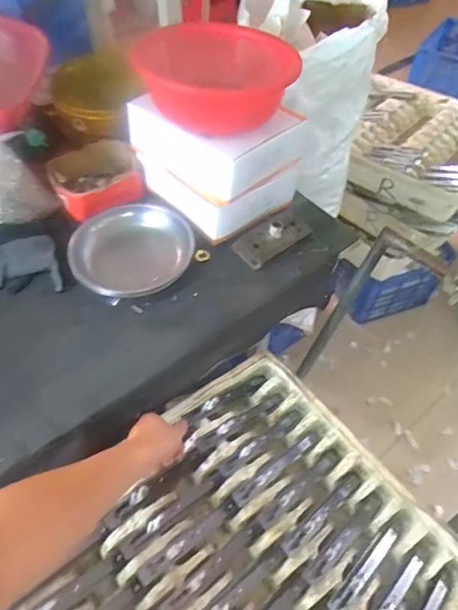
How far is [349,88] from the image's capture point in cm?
90.2

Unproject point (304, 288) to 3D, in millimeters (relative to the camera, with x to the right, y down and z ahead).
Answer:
(138, -31, 818)

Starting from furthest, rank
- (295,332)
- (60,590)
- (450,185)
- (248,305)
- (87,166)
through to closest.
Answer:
(295,332) → (450,185) → (87,166) → (248,305) → (60,590)

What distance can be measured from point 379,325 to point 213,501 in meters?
1.01

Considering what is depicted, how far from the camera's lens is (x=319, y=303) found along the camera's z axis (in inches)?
35.33

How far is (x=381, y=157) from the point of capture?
4.078 ft

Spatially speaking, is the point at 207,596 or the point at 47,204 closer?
the point at 207,596

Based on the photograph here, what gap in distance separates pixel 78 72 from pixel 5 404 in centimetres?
77.6

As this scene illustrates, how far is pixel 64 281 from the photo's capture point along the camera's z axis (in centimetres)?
76.1

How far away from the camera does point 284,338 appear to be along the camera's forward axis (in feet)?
4.59

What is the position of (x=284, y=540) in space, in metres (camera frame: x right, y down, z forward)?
(0.082, 0.348, 0.658)

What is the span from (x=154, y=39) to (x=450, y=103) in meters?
1.06

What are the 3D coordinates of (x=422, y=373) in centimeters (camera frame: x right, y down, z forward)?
(63.1, 22.4, 145.1)

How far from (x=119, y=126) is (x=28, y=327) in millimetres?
459

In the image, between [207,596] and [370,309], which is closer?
[207,596]

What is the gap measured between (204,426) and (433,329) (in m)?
1.09

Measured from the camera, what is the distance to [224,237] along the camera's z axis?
2.654 feet

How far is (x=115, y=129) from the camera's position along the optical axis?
0.92 metres

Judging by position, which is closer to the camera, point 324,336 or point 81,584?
point 81,584

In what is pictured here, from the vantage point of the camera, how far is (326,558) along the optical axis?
2.051 feet

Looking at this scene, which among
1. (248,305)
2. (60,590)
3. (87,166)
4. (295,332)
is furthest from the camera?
(295,332)

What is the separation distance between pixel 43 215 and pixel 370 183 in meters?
0.88

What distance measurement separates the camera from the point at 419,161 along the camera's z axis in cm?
121.2
